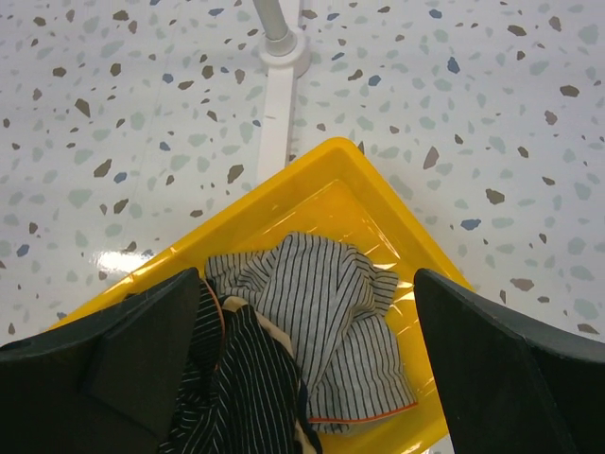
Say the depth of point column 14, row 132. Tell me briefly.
Maybe 447 mm.
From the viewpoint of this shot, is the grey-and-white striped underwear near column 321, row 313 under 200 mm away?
no
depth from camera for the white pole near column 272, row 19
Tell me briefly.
Roughly 369 mm from the viewpoint.
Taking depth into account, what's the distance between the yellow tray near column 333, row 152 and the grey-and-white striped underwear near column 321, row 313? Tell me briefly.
143 mm
